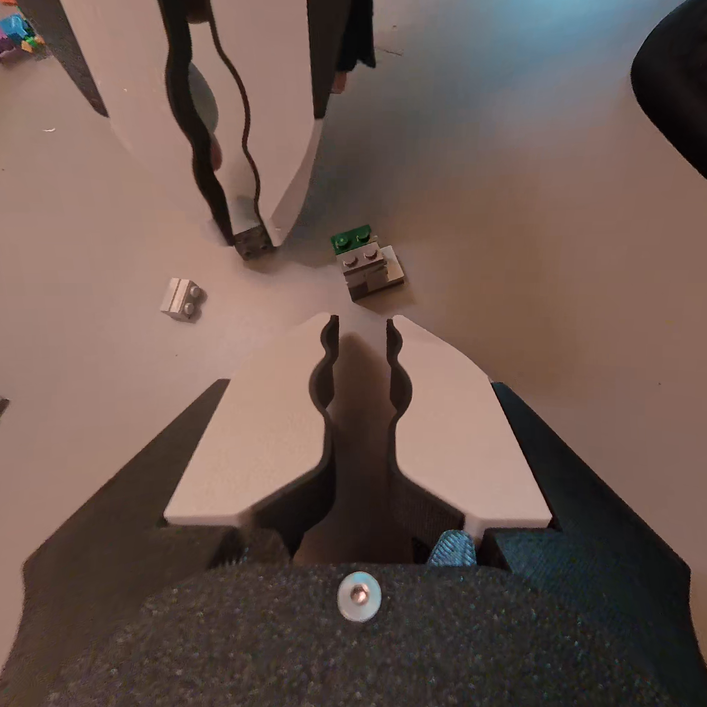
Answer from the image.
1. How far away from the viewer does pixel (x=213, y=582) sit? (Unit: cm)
about 5.2 cm
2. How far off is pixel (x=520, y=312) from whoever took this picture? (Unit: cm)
about 14.6 cm
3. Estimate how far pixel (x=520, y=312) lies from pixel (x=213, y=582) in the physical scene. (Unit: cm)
about 13.8 cm
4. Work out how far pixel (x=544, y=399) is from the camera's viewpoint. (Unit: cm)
about 13.6 cm
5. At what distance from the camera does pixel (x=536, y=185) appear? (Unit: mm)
about 161 mm
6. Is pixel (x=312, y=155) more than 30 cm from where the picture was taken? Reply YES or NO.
NO
